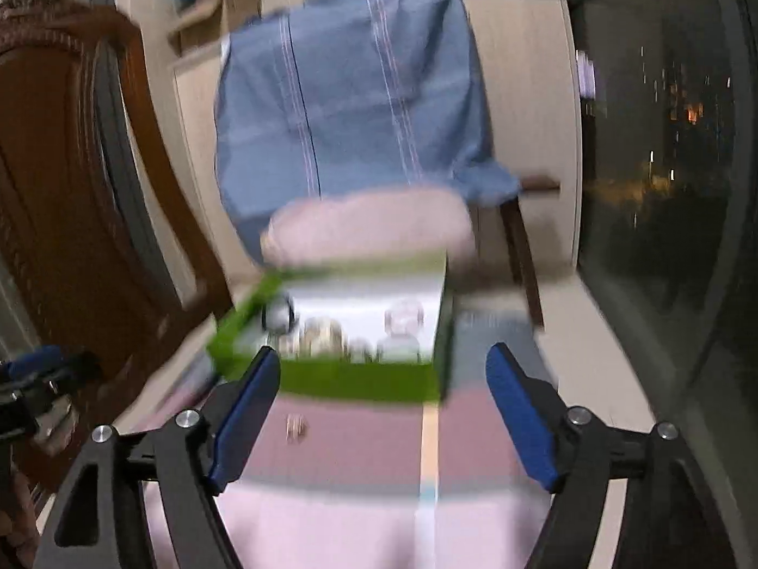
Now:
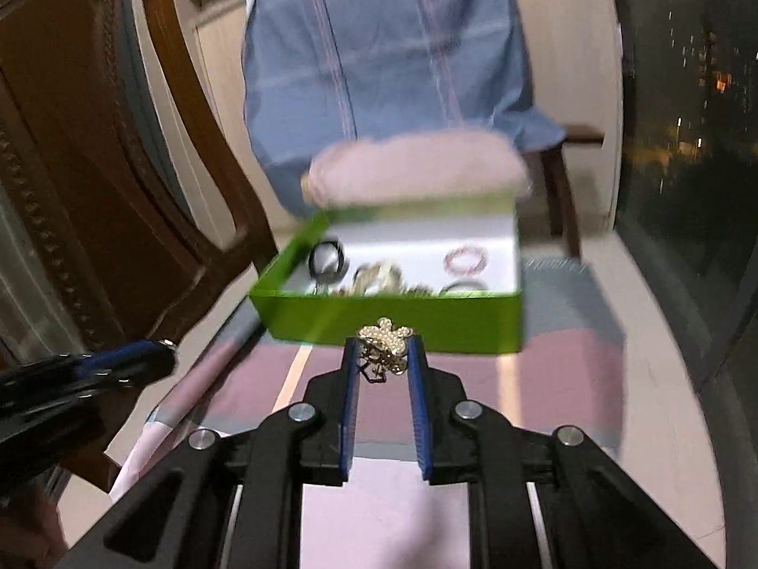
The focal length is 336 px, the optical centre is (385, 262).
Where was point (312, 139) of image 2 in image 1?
[278, 193]
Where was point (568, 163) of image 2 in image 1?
[525, 213]
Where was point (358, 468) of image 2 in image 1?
[292, 502]
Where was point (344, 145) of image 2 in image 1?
[303, 202]
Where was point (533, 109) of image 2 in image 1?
[492, 160]
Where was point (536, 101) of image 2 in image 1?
[495, 151]
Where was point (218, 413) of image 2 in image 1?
hidden
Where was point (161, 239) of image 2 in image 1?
[129, 292]
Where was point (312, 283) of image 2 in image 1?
[264, 336]
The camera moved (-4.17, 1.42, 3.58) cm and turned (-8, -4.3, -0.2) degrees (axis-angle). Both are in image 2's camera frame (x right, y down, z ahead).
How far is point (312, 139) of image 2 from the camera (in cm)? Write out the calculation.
In image 1: (278, 193)
Lens distortion: too large to triangulate
Depth by eye ≈ 99.0 cm
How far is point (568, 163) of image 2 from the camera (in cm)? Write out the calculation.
In image 1: (525, 213)
Lens distortion: too large to triangulate
Depth by eye ≈ 101.5 cm
